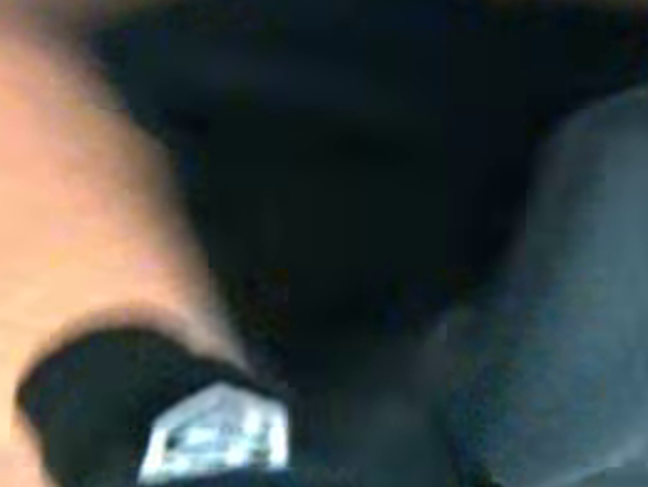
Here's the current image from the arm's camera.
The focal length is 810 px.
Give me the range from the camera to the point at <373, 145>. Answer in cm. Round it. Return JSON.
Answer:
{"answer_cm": 30}
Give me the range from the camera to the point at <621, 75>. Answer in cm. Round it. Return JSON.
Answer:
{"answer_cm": 30}
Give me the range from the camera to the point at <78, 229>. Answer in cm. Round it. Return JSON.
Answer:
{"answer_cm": 30}
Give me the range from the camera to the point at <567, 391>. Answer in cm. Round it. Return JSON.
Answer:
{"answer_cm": 26}
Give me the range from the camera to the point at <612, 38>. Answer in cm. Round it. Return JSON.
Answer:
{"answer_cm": 30}
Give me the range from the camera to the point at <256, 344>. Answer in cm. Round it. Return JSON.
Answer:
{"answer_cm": 30}
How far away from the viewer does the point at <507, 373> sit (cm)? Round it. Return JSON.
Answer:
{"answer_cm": 26}
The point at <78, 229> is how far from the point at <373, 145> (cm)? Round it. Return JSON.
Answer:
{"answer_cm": 11}
